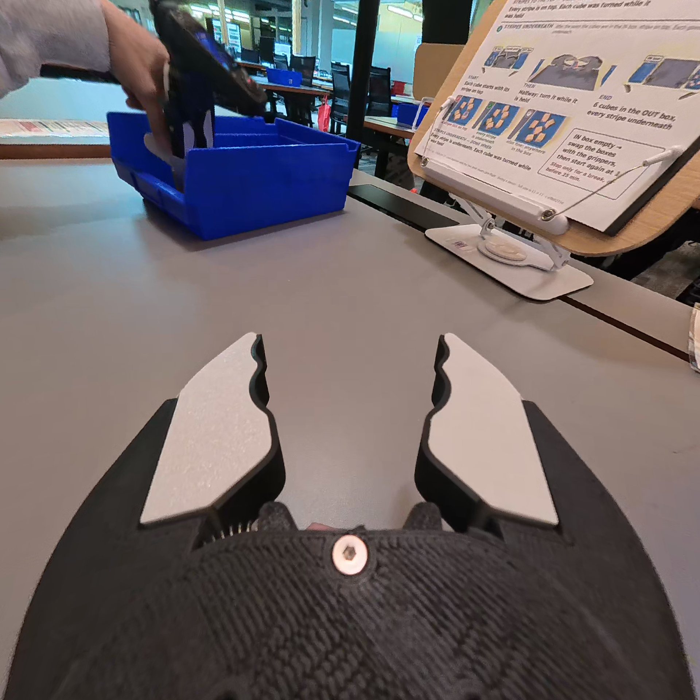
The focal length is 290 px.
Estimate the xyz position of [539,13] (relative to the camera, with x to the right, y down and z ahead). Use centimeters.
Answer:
(21.2, -37.6, 32.9)

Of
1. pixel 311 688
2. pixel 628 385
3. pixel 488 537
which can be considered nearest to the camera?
pixel 311 688

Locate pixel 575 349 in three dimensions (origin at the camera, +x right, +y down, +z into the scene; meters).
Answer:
(0.234, -0.001, 0.306)

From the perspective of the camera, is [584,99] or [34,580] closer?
[34,580]

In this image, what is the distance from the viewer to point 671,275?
7.817ft

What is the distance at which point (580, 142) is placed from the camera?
28.6 cm

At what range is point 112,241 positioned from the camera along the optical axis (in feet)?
1.14

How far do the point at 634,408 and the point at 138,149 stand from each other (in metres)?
0.67

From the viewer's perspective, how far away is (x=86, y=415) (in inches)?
7.28

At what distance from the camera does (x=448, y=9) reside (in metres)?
1.39

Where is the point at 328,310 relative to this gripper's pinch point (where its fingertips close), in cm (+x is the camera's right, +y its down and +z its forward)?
(-2.2, -3.3, 15.6)

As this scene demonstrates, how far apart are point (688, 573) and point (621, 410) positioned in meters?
0.12

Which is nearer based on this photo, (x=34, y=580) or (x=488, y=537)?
(x=488, y=537)

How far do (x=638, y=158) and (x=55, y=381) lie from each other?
0.49 m

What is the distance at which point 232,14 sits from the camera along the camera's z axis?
4.98 m

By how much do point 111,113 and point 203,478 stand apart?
549 millimetres

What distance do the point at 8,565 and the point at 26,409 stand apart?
0.307 feet

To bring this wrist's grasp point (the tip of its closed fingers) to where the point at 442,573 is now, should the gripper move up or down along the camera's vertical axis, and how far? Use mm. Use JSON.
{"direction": "down", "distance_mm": 44}

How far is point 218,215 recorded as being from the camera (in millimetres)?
365

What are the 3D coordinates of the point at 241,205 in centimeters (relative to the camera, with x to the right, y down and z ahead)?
(-14.0, -18.6, 37.7)

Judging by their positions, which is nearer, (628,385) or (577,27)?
(628,385)

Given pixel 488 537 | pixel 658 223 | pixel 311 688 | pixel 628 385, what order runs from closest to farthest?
pixel 311 688, pixel 488 537, pixel 658 223, pixel 628 385

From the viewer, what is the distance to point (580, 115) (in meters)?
0.29

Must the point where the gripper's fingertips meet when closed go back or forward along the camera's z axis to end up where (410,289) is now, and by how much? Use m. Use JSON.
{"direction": "forward", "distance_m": 0.209}

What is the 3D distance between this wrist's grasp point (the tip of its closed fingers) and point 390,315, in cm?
17.1

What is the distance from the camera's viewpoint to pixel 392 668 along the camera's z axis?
0.127ft

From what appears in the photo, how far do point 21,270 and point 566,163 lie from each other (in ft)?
1.78
